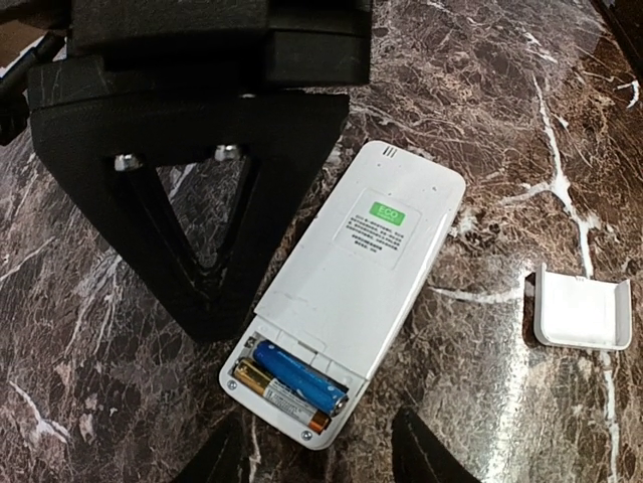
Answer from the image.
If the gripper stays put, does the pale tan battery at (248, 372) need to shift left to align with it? Nope
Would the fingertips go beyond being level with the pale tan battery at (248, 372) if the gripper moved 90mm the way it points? Yep
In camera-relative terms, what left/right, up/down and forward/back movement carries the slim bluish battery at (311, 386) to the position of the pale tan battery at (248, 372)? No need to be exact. Left by 26mm, up by 1mm, forward by 10mm
